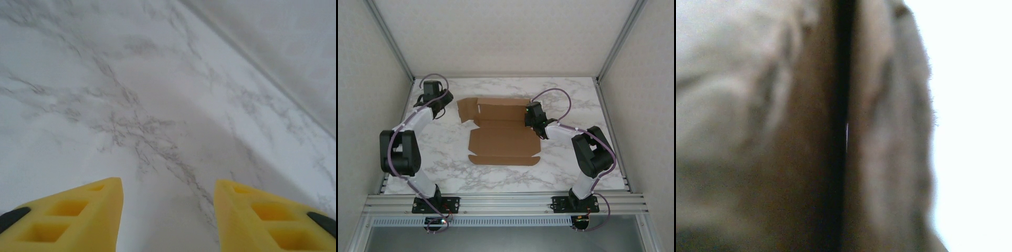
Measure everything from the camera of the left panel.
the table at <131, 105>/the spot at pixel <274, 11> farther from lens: spot at pixel <274, 11>
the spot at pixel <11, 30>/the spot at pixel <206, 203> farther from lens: spot at pixel <206, 203>
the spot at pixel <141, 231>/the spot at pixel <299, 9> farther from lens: spot at pixel <299, 9>
